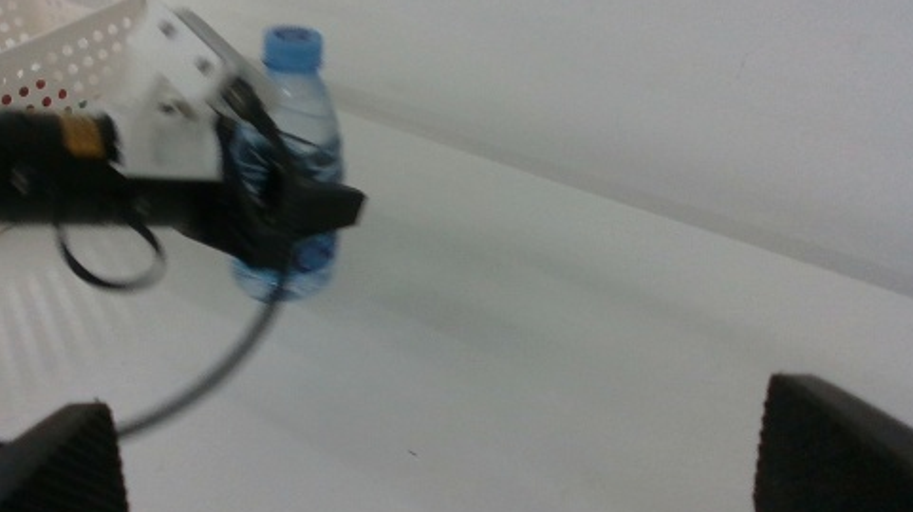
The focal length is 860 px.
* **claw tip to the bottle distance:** 35.1 centimetres
